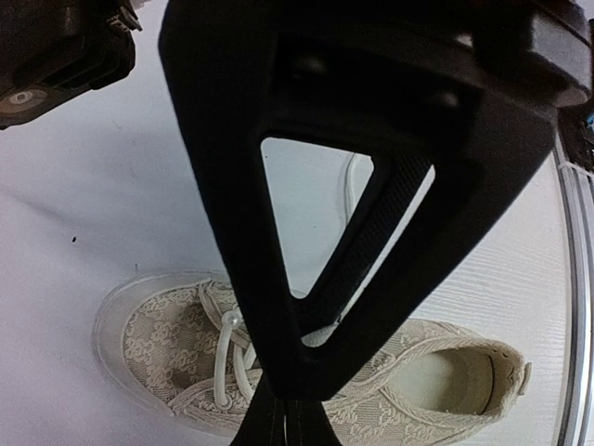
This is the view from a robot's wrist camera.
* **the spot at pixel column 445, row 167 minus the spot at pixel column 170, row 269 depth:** -166mm
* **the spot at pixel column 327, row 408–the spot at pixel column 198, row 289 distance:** 90mm
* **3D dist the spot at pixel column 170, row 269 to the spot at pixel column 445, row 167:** 205mm
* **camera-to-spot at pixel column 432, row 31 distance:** 36mm
